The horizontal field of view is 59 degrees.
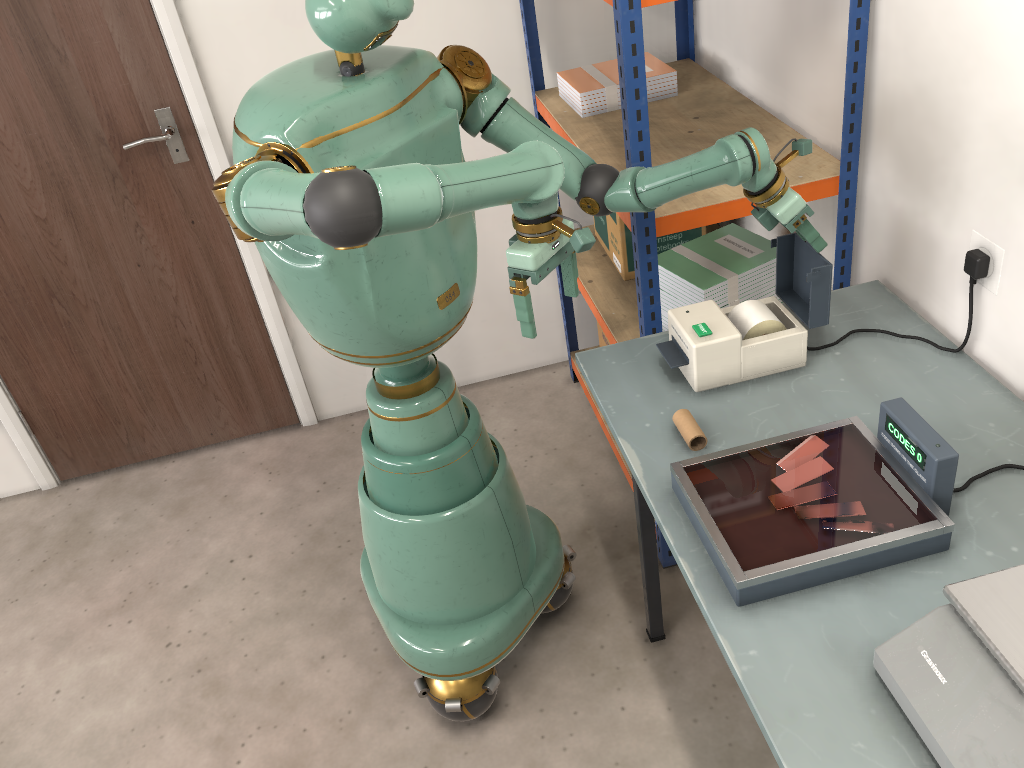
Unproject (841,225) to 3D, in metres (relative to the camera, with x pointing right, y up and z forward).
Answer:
(0.660, 0.317, 1.830)

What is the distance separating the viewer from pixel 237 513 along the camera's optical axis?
2.69m

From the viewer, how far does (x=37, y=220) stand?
2487 millimetres

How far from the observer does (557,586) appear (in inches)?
80.70

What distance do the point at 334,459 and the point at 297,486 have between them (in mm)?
146

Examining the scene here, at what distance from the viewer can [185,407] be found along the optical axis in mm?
2892

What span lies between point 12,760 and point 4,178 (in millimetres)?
1454

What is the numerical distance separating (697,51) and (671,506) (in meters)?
1.57

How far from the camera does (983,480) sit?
131.4cm

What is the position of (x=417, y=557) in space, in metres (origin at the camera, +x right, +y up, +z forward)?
(-0.186, -0.342, 1.802)

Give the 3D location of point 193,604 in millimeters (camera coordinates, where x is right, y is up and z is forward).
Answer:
(-842, -583, 2416)

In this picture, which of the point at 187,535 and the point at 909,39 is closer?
the point at 909,39

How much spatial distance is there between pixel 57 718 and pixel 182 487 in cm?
81.6

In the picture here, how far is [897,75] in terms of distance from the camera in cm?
158.2

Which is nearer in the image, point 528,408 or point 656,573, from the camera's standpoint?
point 656,573

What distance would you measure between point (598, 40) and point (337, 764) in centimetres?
195.7

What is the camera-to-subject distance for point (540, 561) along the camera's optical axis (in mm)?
2002

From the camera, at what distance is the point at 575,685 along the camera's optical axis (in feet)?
6.67

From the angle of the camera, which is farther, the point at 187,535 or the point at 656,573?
the point at 187,535

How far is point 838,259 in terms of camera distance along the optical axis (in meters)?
1.87

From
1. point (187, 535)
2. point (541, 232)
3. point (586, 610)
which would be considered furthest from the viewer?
point (187, 535)

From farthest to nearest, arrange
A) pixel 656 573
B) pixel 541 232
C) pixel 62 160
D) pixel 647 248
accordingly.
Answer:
1. pixel 62 160
2. pixel 656 573
3. pixel 647 248
4. pixel 541 232

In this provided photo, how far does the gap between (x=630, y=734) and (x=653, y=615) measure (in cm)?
26.2
